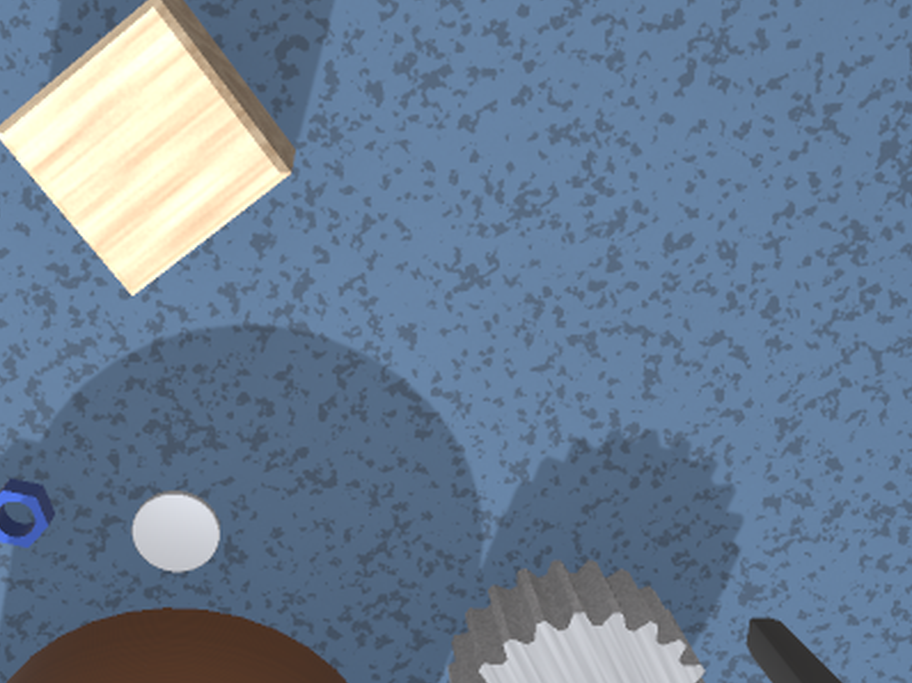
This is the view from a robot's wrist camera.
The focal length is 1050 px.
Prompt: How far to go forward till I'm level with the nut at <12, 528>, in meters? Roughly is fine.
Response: approximately 0.11 meters

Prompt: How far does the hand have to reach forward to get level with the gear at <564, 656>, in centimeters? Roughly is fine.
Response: approximately 9 centimeters

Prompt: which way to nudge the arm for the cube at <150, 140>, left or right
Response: left

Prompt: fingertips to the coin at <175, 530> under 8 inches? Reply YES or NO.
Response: YES

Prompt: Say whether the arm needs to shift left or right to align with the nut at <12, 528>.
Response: left

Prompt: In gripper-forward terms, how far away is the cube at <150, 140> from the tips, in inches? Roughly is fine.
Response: approximately 3 inches

